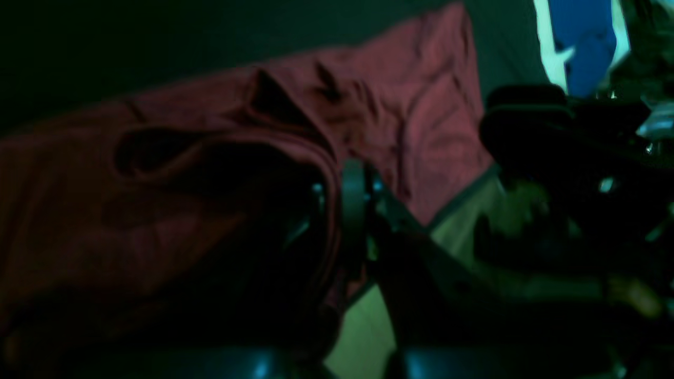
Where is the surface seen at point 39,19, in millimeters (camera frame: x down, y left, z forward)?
(-88, 153, 140)

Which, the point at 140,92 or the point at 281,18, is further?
the point at 281,18

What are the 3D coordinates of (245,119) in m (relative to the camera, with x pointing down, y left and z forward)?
(-0.048, 0.065, 0.189)

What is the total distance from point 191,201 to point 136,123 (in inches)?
2.03

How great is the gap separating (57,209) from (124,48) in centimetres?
9.5

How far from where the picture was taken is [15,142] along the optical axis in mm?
135

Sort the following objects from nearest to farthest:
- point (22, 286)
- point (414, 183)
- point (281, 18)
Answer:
point (22, 286) < point (281, 18) < point (414, 183)

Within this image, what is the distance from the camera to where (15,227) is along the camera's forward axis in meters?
0.128

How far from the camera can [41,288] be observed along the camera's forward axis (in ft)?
0.426

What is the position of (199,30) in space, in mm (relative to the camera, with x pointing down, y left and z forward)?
(-104, 92, 183)

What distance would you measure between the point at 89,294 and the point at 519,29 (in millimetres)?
617

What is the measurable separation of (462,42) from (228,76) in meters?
0.309

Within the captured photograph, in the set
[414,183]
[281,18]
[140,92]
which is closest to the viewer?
[140,92]

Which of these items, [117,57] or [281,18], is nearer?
[117,57]

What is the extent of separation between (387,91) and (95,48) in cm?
21.5

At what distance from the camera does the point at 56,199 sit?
0.138m

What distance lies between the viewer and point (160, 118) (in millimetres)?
163

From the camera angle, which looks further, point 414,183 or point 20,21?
point 414,183

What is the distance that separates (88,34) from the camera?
0.152 metres

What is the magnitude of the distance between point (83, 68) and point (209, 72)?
0.064 m

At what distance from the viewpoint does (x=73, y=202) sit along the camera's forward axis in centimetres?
14.2

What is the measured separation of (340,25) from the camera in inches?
9.70

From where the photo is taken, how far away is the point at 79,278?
137 millimetres
